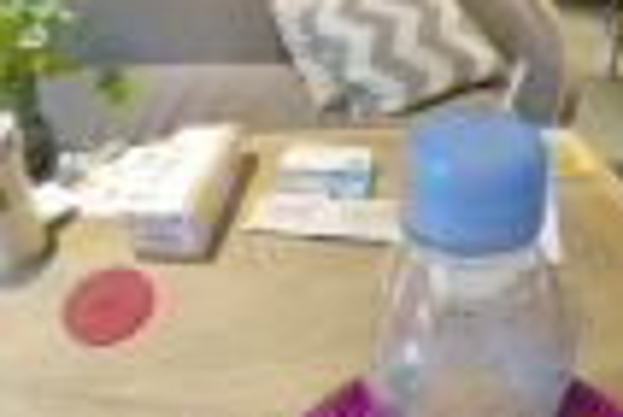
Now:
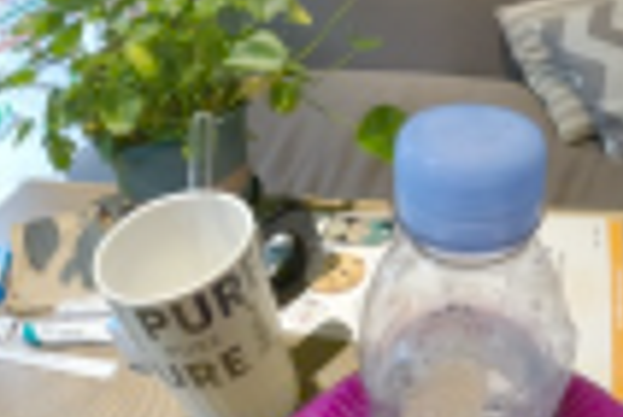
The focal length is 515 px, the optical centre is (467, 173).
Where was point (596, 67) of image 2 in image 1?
[342, 44]
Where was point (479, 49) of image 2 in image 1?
[257, 38]
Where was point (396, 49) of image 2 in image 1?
[190, 43]
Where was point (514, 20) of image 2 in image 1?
[283, 10]
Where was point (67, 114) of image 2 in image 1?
out of view
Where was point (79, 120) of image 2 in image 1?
out of view
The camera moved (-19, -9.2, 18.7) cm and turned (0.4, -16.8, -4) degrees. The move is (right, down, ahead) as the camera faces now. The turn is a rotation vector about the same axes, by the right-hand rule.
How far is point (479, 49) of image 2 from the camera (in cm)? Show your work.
In image 1: (257, 38)
Lens distortion: too large to triangulate
Depth by eye ≈ 132.1 cm
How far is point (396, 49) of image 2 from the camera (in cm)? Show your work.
In image 1: (190, 43)
Lens distortion: too large to triangulate
Depth by eye ≈ 136.4 cm
